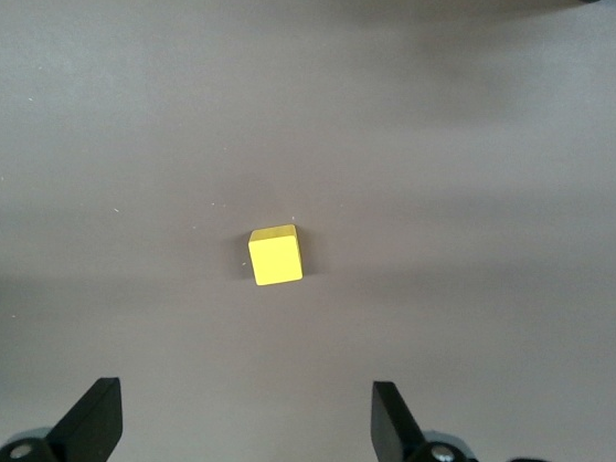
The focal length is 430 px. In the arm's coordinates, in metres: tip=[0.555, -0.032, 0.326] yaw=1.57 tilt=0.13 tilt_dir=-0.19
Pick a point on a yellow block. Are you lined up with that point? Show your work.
Yellow block: at (274, 251)
Spot straight below the gripper: (273, 218)
Offset right in the image ≈ 0.002 m
Offset up in the image ≈ -0.023 m
Image right, in the arm's axes = (cos(yaw), sin(yaw)) = (cos(1.57), sin(1.57)) = (0.001, 1.000)
Image up, in the arm's axes = (-sin(yaw), cos(yaw)) = (-1.000, 0.001)
Move = offset right · image right + offset up · image up = 0.002 · (0.001, 1.000) + (-0.023) · (-1.000, 0.001) = (0.023, 0.002) m
Goal = tip + move = (0.555, -0.032) + (0.023, 0.002) = (0.578, -0.030) m
Distance to move = √(0.023² + 0.002²) = 0.023 m
Lined up (within 0.02 m)? 0.023 ≥ 0.02, so no
